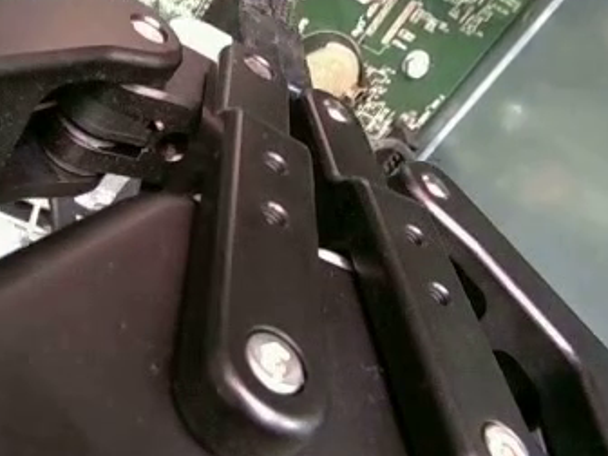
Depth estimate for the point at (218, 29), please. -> The distance from the camera to the point at (218, 29) comes out to 15.4 cm.
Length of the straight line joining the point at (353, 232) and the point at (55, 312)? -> The vector from the point at (353, 232) to the point at (55, 312) has a length of 5.1 cm.
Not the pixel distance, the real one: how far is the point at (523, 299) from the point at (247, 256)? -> The distance separating the point at (523, 299) and the point at (247, 256) is roughly 5.5 cm.
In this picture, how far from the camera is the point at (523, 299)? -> From where the picture was taken, the point at (523, 299) is about 11.8 cm away.
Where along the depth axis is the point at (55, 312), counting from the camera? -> The picture puts the point at (55, 312) at a depth of 6.8 cm.
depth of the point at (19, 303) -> The point at (19, 303) appears at a camera distance of 6.6 cm.
